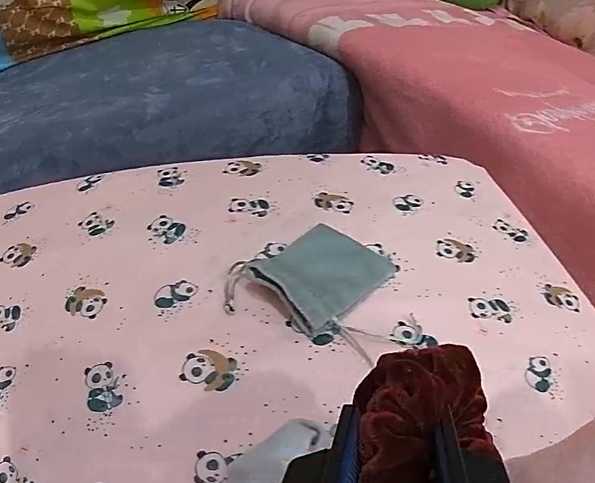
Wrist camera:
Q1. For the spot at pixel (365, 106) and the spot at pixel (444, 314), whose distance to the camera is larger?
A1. The spot at pixel (365, 106)

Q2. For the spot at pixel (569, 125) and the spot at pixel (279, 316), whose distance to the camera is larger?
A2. The spot at pixel (569, 125)

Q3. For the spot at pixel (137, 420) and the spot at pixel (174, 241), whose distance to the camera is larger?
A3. The spot at pixel (174, 241)

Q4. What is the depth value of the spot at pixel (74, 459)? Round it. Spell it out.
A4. Twenty-three centimetres

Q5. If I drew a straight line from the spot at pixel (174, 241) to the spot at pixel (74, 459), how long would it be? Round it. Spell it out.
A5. Eighteen centimetres

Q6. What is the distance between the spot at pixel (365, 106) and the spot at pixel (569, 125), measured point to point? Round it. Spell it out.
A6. Thirty-three centimetres

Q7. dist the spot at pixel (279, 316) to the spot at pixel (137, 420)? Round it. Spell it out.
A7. Twelve centimetres

